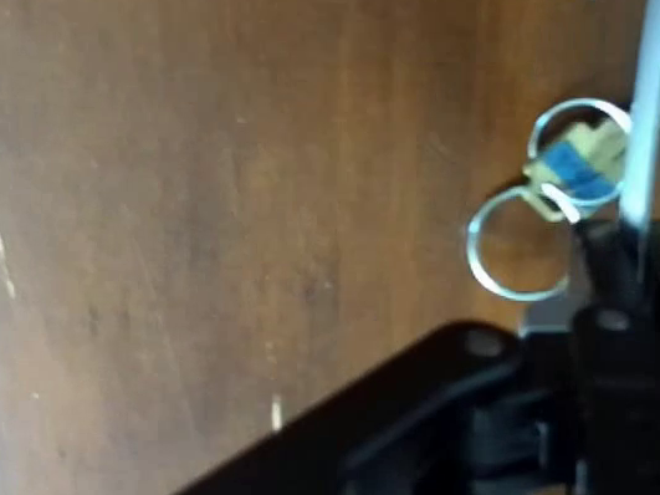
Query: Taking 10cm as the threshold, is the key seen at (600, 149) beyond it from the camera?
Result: yes
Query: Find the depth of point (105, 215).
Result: Somewhere near 19.0cm.
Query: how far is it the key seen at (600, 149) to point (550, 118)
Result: Estimated: 1.3cm.
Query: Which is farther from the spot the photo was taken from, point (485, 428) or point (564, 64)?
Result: It's point (564, 64).
